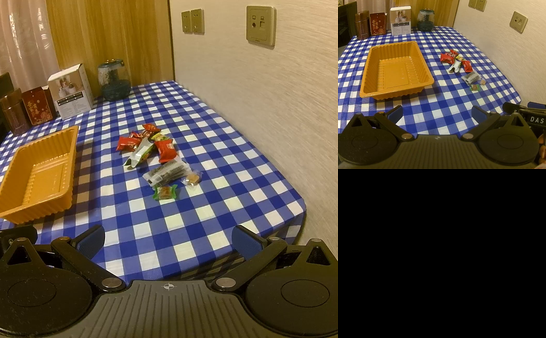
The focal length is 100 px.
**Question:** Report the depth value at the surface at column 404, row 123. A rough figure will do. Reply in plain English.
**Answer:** Somewhere near 0.25 m.

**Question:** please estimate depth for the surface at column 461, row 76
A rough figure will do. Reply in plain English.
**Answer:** It's about 0.40 m away.

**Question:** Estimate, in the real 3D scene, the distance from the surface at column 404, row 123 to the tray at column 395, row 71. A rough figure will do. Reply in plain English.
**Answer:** The distance is about 0.22 m.

